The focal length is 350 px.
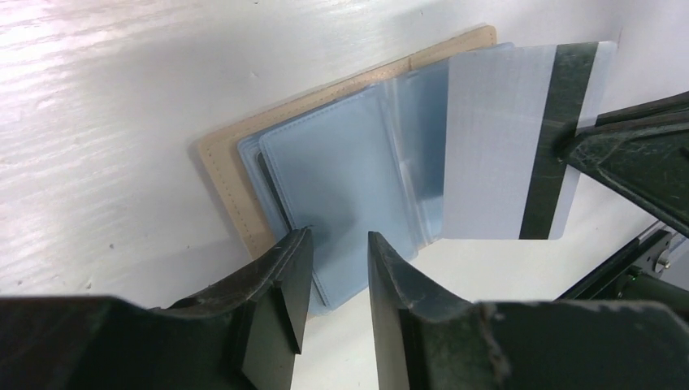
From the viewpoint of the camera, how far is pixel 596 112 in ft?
0.42

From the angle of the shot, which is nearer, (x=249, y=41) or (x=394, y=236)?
(x=249, y=41)

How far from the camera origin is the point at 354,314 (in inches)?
7.82

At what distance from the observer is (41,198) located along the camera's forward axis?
0.370ft

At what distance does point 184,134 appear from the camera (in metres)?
0.13

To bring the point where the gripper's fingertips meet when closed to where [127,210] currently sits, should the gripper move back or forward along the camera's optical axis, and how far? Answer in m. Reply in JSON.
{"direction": "back", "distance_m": 0.023}

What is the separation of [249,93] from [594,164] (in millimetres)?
132

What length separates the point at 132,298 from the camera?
13.6 cm

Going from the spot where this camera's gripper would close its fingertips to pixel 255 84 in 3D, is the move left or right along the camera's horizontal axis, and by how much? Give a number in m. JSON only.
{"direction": "left", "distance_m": 0.031}

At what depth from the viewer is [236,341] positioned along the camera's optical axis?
0.197 ft

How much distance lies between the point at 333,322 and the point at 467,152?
11.4 centimetres

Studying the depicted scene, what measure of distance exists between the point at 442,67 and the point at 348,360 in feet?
0.55

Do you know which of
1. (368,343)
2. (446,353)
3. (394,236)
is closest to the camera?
(446,353)

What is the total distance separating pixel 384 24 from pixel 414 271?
0.11 metres

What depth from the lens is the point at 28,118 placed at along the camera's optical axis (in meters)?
0.10

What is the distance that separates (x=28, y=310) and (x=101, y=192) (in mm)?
105

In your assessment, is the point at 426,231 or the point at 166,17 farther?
the point at 426,231

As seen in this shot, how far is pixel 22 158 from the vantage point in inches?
4.23

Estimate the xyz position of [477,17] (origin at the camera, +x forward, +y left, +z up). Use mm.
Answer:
(179, -66, 93)

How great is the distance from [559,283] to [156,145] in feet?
1.10

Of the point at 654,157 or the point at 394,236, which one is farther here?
the point at 394,236

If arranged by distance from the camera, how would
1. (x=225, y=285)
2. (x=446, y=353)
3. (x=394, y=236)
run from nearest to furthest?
(x=446, y=353) < (x=225, y=285) < (x=394, y=236)

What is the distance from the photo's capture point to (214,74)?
0.417 ft

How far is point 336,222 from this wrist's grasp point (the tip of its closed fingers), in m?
0.02

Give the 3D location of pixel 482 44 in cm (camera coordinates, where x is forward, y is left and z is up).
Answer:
(18.5, -7.0, 8.2)

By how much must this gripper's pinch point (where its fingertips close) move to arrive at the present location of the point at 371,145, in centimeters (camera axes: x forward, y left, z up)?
(1.2, -1.5, 4.1)

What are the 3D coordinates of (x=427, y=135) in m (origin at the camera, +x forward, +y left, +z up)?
(0.175, -0.039, 0.032)
